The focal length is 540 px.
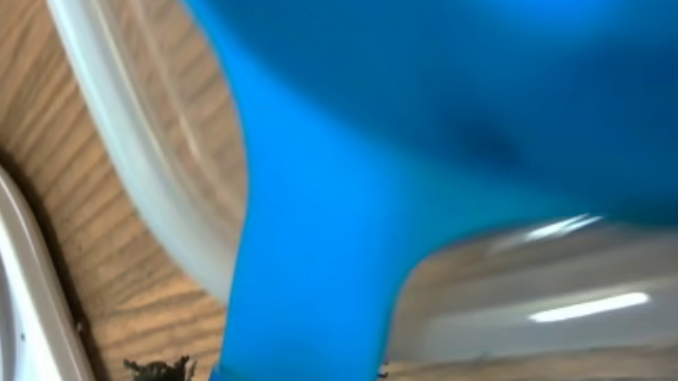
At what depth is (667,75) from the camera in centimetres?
9.9

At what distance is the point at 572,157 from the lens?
10.4 centimetres

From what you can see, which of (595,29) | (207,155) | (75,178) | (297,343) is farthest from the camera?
(75,178)

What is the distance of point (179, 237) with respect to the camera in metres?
0.179

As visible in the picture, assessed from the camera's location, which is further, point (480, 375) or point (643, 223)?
point (480, 375)

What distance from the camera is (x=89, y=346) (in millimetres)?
216

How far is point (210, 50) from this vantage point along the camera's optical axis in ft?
0.525

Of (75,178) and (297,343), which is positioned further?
(75,178)

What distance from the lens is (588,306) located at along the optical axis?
12.3cm

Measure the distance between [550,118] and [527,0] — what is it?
23 mm

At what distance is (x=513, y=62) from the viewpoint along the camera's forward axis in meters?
0.107

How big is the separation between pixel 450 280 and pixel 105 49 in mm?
137

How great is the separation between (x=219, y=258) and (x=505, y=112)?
10.2 cm

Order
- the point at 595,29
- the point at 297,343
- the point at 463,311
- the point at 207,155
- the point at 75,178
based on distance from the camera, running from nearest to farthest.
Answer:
the point at 297,343
the point at 595,29
the point at 463,311
the point at 207,155
the point at 75,178

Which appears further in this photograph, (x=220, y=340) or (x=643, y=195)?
(x=220, y=340)

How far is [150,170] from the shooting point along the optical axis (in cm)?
18.1

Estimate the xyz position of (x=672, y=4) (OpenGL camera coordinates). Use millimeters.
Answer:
(55, 31, -98)

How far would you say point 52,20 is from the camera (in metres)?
0.194

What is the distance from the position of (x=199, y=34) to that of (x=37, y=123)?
0.320 ft

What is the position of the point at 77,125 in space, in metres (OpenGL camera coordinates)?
(-0.101, 0.025, -0.197)

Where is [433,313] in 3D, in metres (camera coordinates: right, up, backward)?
(0.023, -0.031, -0.140)

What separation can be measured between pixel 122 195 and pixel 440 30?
0.131 m
